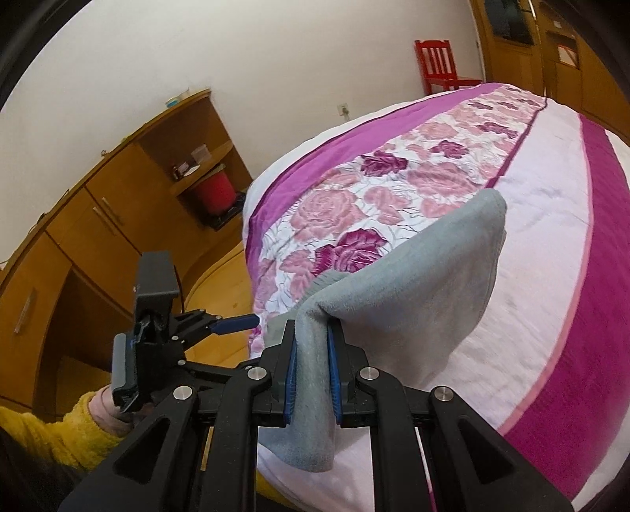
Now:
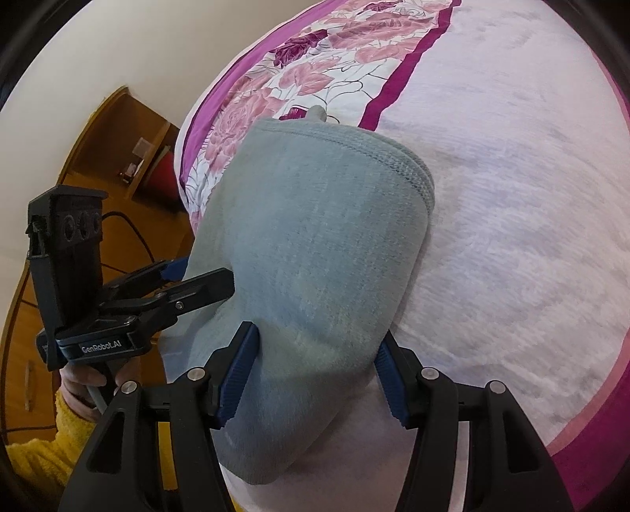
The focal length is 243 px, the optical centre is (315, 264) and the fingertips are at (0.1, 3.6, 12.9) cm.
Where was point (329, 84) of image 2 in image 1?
[400, 223]
